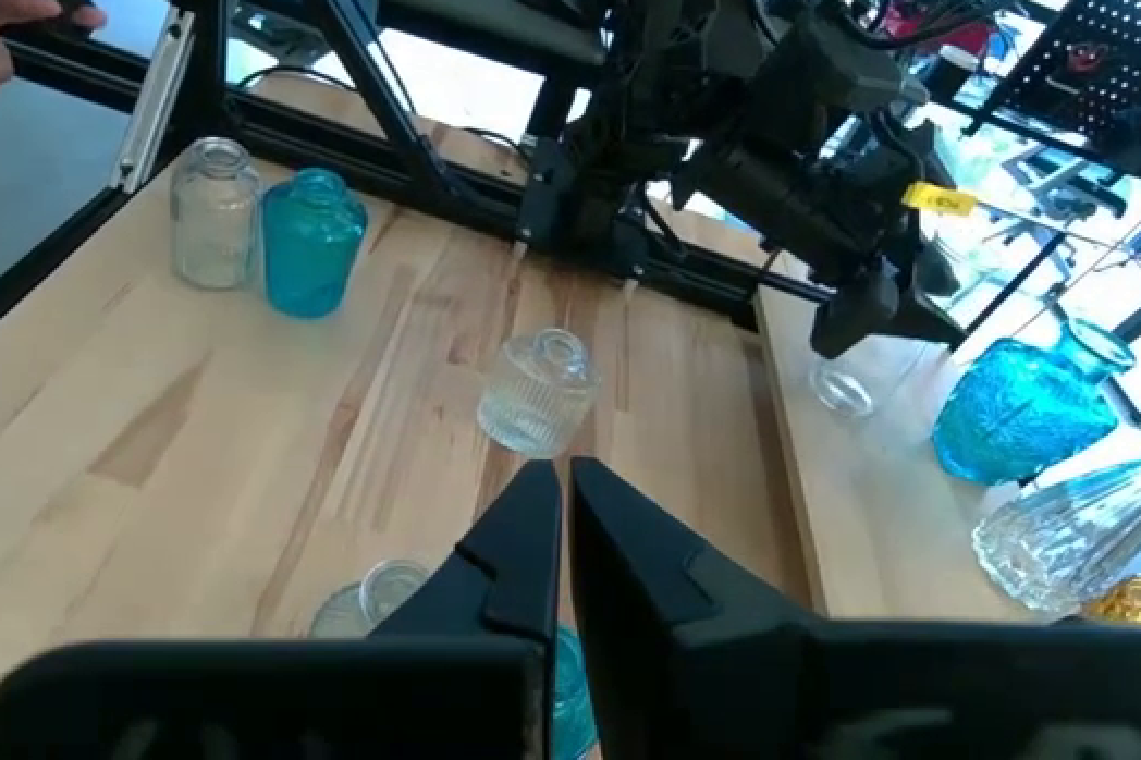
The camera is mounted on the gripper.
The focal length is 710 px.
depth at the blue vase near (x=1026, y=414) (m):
0.47
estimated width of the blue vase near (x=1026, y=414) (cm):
9
